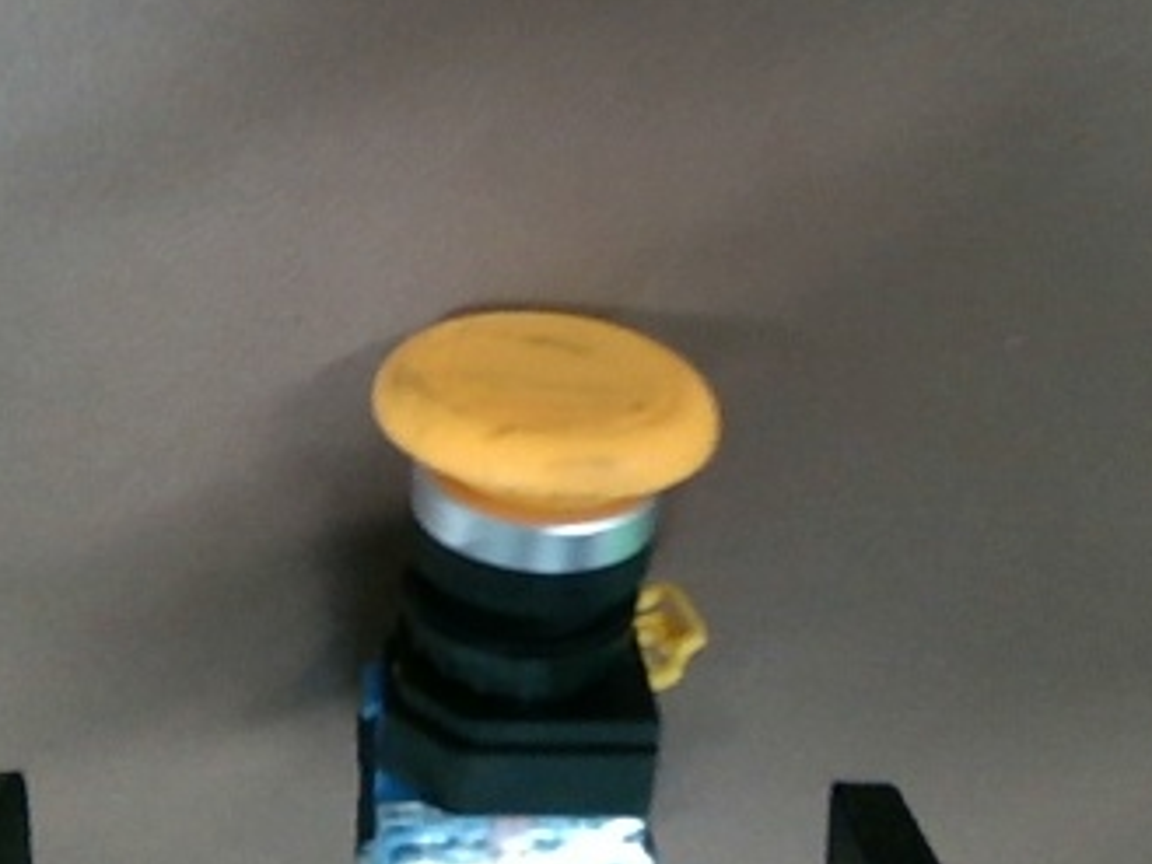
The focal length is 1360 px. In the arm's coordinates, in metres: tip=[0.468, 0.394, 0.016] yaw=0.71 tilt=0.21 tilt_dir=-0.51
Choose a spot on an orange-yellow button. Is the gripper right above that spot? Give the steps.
Orange-yellow button: at (544, 418)
Going straight down, the gripper lands at: (444, 812)
Error right in the picture: about 0.012 m
Error up in the picture: about 0.054 m
Picture right, in the arm's axes = (cos(yaw), sin(yaw)) = (cos(0.71), sin(0.71)) = (0.758, 0.652)
Picture up, in the arm's axes = (-sin(yaw), cos(yaw)) = (-0.652, 0.758)
Move = error right * picture right + error up * picture up = 0.012 * (0.758, 0.652) + 0.054 * (-0.652, 0.758) = (-0.026, 0.049) m
Target = tip + move = (0.468, 0.394) + (-0.026, 0.049) = (0.442, 0.443) m
Distance to move = sqrt((-0.026)^2 + 0.049^2) = 0.055 m
Lined up (within 0.02 m)? 0.055 >= 0.02, so no
